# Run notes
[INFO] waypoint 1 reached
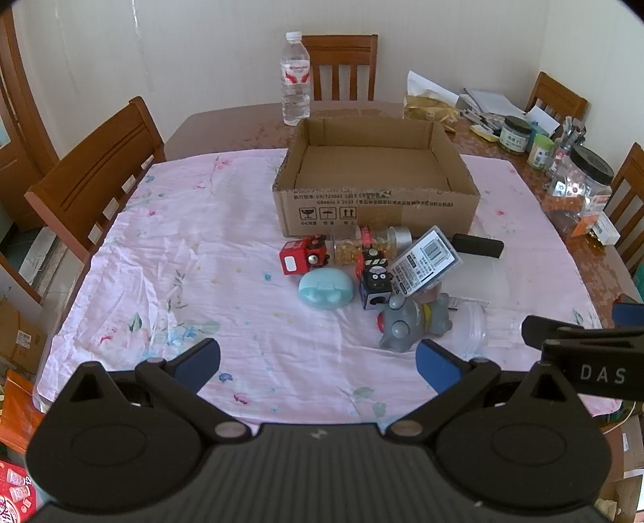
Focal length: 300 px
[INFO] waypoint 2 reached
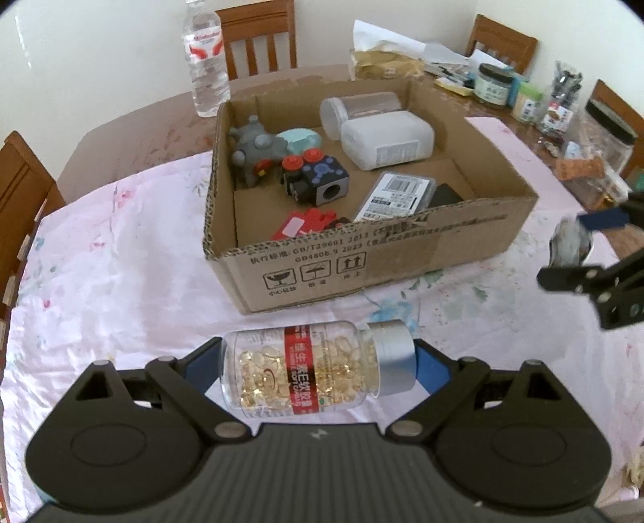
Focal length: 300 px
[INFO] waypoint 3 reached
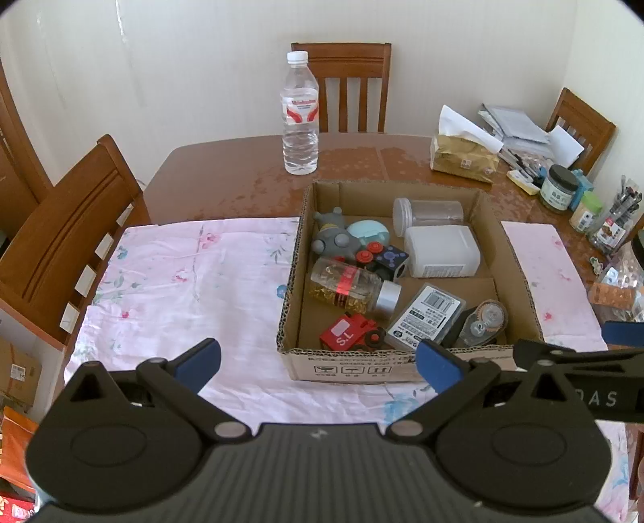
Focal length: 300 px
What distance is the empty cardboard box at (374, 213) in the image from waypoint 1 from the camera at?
34.9 cm
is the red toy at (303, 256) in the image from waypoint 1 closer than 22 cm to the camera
No
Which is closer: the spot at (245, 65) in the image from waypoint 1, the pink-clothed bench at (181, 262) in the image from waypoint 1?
The pink-clothed bench at (181, 262) in the image from waypoint 1
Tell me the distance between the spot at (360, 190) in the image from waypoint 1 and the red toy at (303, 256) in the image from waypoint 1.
9.7 cm
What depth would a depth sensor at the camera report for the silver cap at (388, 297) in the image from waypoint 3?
28.6 cm
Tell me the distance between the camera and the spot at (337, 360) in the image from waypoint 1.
28.4 cm
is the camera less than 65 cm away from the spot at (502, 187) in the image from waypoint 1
Yes
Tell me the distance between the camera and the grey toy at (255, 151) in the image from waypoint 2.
26.1 cm
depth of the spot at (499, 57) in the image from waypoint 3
88.4 cm
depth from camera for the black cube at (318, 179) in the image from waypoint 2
24.4 cm
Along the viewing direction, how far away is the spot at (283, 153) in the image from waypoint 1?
52.6 cm
